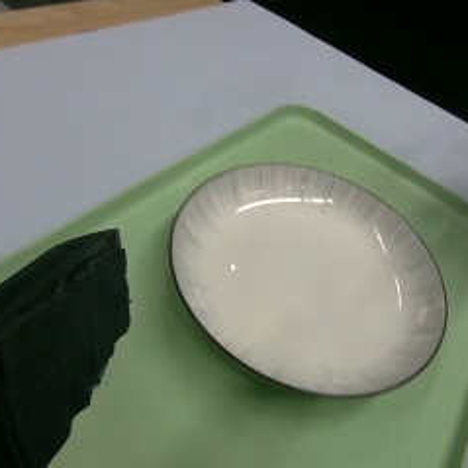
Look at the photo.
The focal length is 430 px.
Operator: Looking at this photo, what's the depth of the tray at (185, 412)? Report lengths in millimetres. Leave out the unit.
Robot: 216
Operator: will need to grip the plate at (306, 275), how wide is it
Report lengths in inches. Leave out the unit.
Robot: 7.0
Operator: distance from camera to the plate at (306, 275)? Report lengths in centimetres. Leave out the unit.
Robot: 30.2
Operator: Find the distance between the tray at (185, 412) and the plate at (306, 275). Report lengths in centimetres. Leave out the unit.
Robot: 12.4
